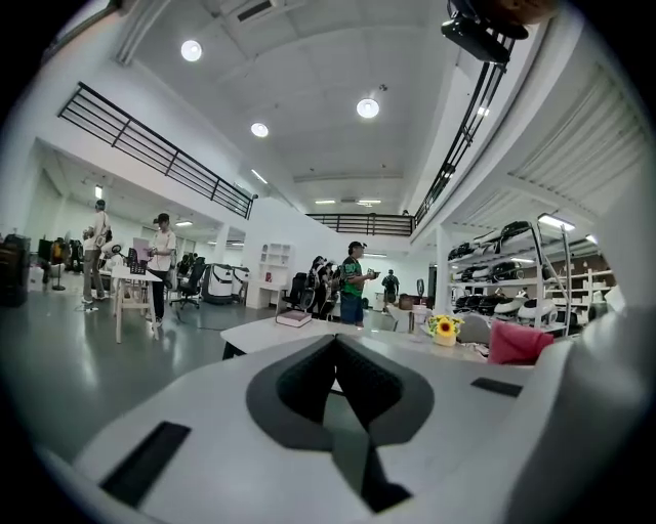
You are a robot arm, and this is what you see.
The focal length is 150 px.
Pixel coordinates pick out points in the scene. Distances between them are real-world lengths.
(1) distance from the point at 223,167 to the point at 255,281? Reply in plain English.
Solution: The distance is about 3.89 m.
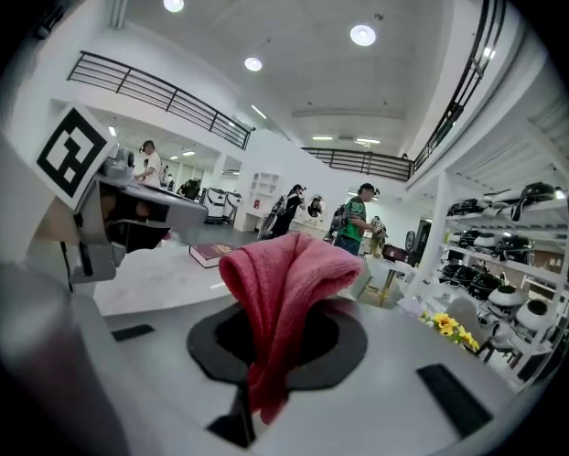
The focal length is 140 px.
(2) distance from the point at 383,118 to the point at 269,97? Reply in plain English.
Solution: The distance is about 4.69 m.
